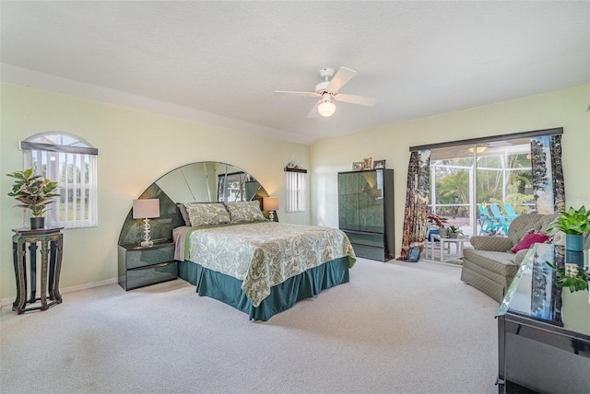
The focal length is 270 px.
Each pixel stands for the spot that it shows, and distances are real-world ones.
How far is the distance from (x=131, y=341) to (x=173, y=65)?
2763 mm

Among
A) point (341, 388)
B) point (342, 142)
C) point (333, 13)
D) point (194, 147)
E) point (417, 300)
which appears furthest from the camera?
point (342, 142)

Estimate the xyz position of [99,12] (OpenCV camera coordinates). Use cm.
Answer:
(-152, -143, 205)

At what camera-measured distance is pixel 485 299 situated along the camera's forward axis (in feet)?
10.2

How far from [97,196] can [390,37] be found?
4.09 meters

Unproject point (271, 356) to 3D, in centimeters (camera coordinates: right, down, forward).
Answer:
(-18, 126, 209)

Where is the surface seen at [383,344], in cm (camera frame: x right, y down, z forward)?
(74, 125, 223)

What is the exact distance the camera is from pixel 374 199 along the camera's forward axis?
17.2ft

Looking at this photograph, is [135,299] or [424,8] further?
[135,299]

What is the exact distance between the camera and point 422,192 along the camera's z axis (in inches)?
197

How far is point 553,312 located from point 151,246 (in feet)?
13.5

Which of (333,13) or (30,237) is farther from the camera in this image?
(30,237)

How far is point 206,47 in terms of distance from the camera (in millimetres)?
2543

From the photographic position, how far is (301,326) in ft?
8.43

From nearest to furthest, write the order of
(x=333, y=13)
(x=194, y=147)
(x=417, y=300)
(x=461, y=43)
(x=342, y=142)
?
(x=333, y=13), (x=461, y=43), (x=417, y=300), (x=194, y=147), (x=342, y=142)

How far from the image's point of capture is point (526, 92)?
12.4 feet

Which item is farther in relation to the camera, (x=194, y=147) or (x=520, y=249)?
(x=194, y=147)

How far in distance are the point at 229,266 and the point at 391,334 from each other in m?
1.78

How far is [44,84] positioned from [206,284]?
3.12m

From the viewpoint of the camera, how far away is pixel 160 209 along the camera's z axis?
166 inches

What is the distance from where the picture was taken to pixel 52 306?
300 centimetres

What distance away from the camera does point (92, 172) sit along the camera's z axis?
365cm

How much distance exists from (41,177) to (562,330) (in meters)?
4.62
